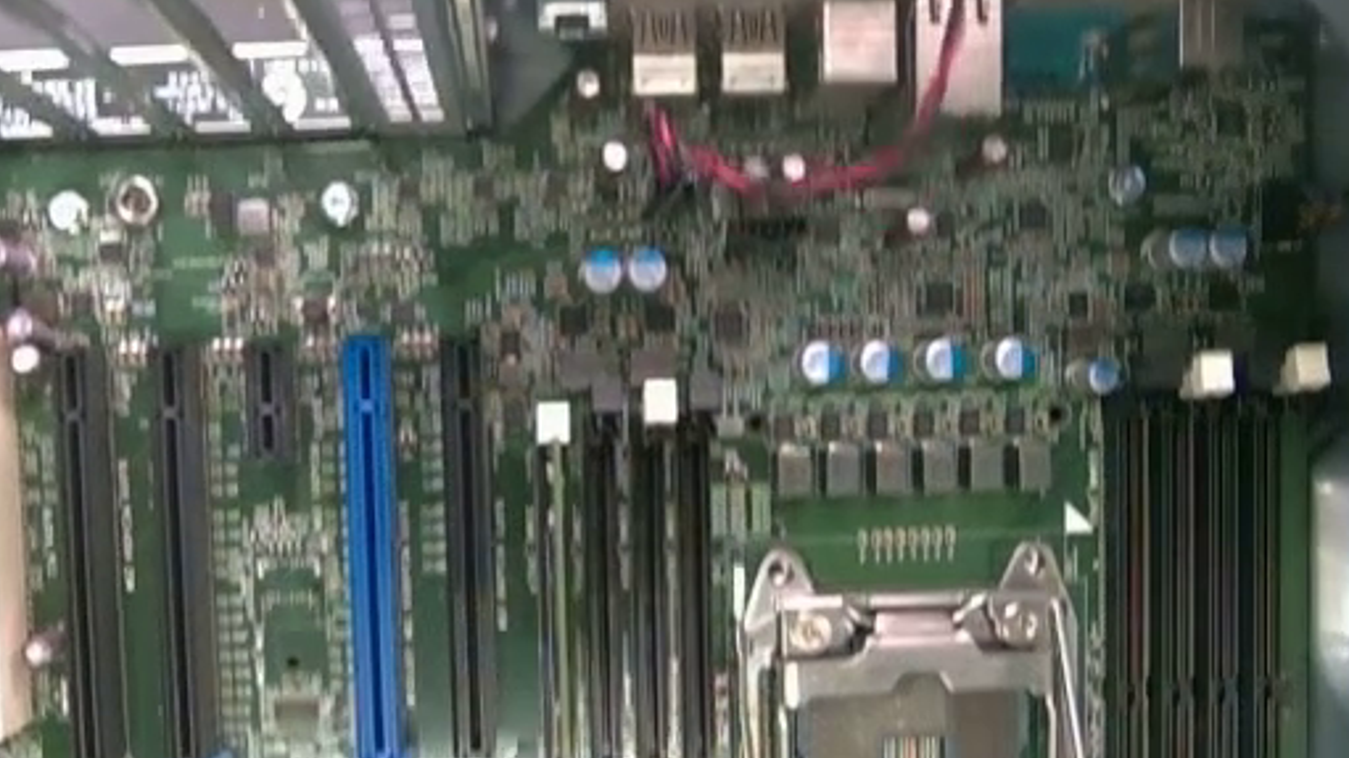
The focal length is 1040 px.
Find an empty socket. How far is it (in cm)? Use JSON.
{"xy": [914, 740], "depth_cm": 22.8}
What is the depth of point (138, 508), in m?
0.23
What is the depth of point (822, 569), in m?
0.23
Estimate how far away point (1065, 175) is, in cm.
22.6
